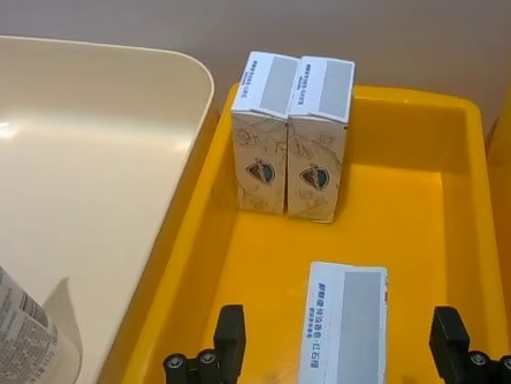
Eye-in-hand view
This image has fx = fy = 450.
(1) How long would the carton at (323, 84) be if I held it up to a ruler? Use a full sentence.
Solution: From one end to the other, the carton at (323, 84) is roughly 4.4 inches.
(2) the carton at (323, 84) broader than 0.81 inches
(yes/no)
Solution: yes
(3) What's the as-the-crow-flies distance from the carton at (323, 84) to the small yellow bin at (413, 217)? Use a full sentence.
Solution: As the crow flies, the carton at (323, 84) to the small yellow bin at (413, 217) is 5.1 inches.
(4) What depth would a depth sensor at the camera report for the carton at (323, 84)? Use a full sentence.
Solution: In this image, the depth of the carton at (323, 84) is roughly 11.0 inches.
